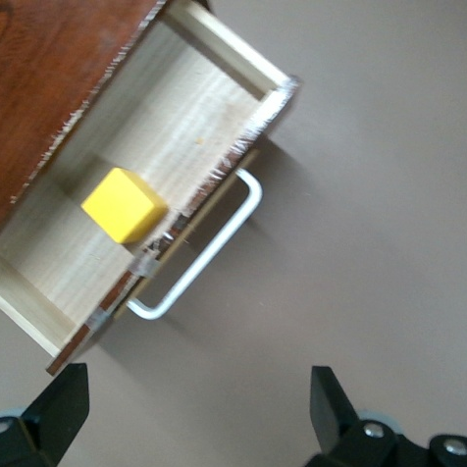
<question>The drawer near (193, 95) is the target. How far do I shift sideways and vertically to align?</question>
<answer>left: 2.1cm, up: 17.2cm</answer>
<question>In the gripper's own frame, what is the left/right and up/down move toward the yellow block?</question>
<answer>left: 7.7cm, up: 6.5cm</answer>
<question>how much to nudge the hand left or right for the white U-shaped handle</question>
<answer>left: 5.5cm</answer>
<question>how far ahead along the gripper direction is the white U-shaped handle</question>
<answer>around 18.5cm</answer>
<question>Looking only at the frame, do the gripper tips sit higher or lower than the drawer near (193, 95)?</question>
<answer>lower</answer>
